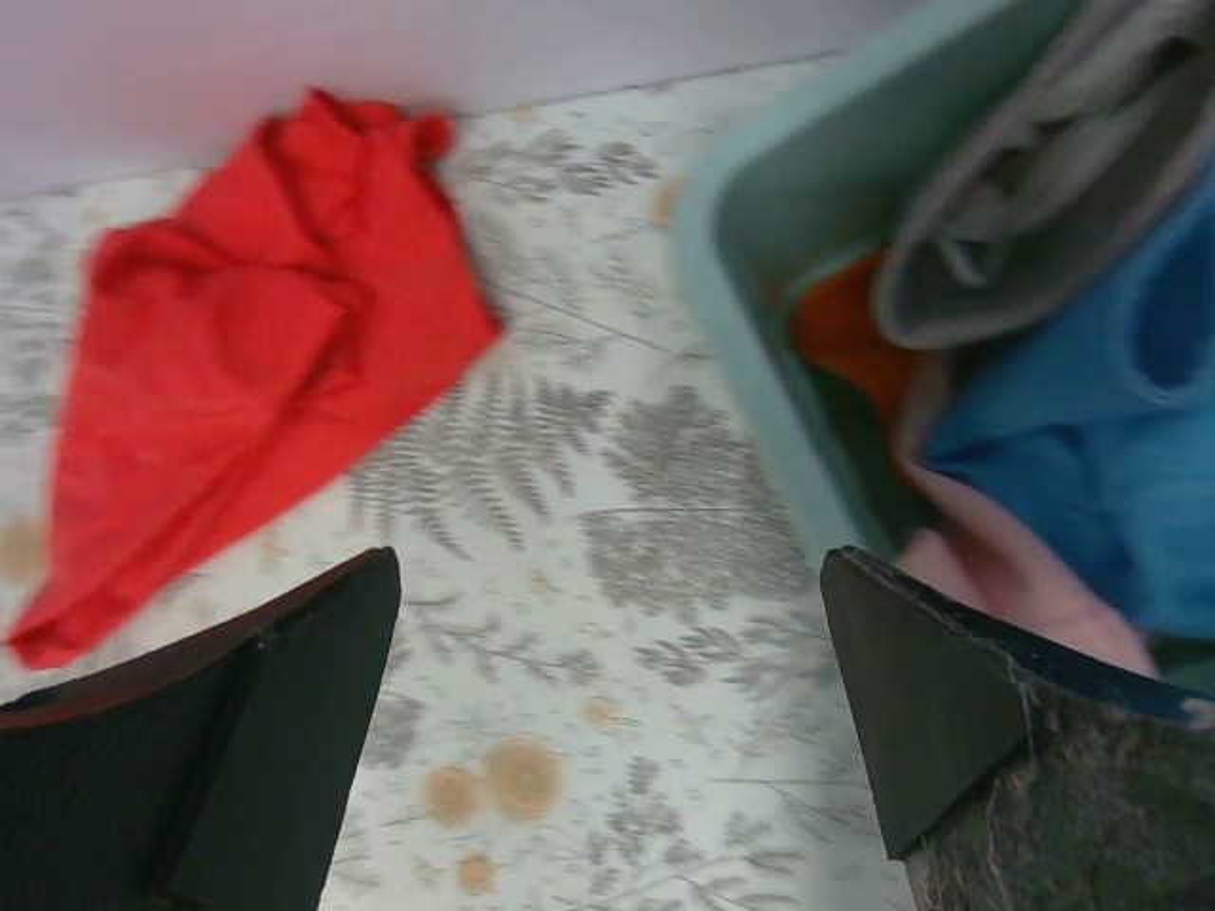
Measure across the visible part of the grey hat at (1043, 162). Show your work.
Actual size: about 4.3 cm
Opposite edges: (989, 116), (1133, 240)
Size in pixels = sqrt((1133 - 989)^2 + (240 - 116)^2) = 190 px
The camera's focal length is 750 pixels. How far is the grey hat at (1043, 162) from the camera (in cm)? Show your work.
Distance = focal length * actual size / size in pixels = 750 * 4.3 / 190 = 17.0 cm
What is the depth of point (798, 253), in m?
0.264
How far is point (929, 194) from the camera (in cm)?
18.3
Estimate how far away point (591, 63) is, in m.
0.342
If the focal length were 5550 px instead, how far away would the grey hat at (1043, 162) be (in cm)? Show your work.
Distance = focal length * actual size / size in pixels = 5550 * 4.3 / 190 = 125.6 cm
